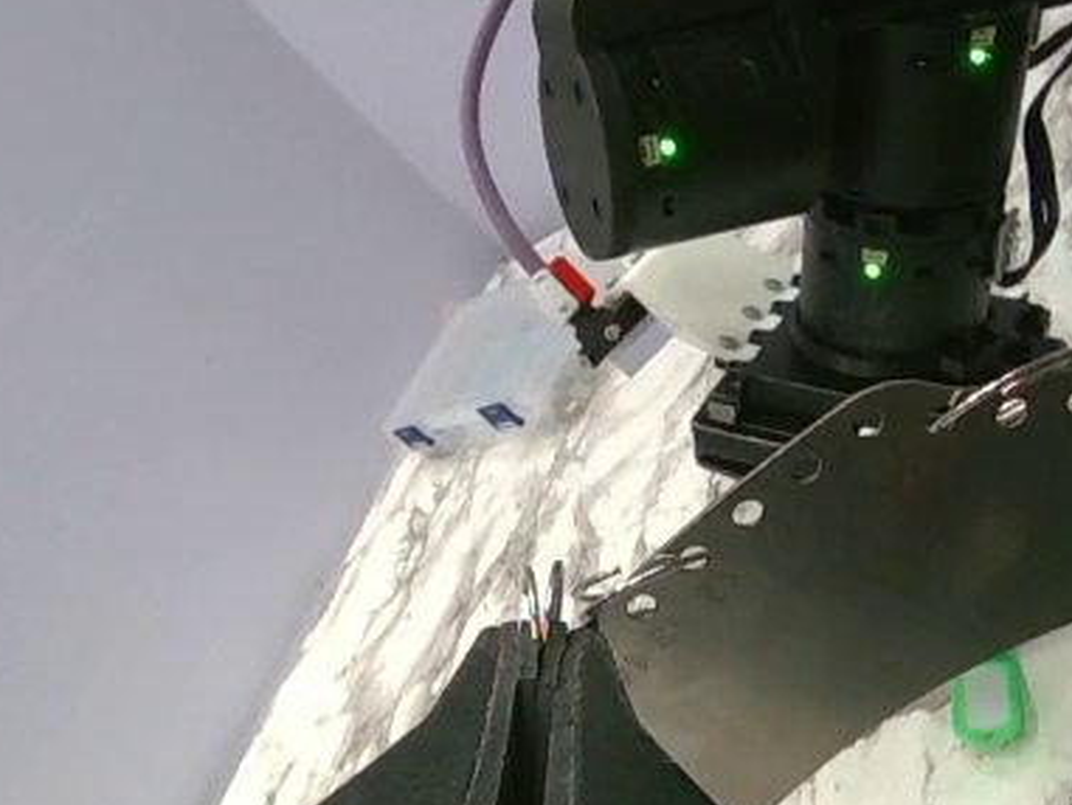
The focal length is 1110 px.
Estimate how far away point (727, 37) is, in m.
0.254
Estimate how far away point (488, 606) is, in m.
0.668
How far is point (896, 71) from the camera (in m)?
0.262
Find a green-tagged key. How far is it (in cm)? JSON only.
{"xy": [991, 707], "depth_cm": 37.3}
